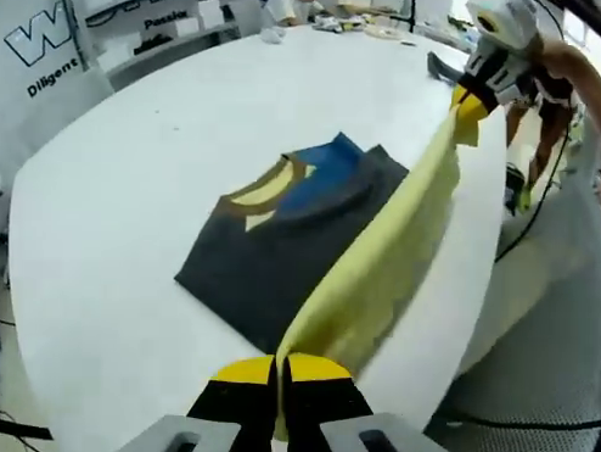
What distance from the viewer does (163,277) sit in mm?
264

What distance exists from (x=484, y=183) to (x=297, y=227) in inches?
13.50

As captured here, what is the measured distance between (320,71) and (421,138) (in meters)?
0.38

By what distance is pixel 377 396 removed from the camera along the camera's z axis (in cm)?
18.9

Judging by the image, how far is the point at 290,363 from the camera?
0.09 metres

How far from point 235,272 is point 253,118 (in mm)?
326

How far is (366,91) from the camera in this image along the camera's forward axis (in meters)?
0.55

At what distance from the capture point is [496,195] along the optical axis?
0.35 metres

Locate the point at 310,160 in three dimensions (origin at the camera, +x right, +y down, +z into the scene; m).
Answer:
(0.016, -0.097, 0.373)

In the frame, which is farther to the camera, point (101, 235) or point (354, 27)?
point (354, 27)

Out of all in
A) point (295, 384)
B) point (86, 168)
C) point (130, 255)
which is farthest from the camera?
point (86, 168)

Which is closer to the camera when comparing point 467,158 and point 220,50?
point 467,158

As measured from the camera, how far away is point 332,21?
41.77 inches

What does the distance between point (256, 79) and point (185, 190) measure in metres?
0.42

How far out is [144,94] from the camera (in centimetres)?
63.4

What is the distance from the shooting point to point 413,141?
0.42 m

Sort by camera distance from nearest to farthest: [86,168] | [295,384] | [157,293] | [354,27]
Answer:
1. [295,384]
2. [157,293]
3. [86,168]
4. [354,27]

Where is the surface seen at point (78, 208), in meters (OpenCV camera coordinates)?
(-0.397, -0.038, 0.337)

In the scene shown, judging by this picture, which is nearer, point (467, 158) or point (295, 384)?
point (295, 384)

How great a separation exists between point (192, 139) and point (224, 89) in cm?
23.6

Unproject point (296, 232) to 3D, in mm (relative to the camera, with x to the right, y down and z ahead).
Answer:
(-5, 7, 297)

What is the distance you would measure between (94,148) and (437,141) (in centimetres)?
68.5

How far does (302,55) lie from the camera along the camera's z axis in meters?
0.75
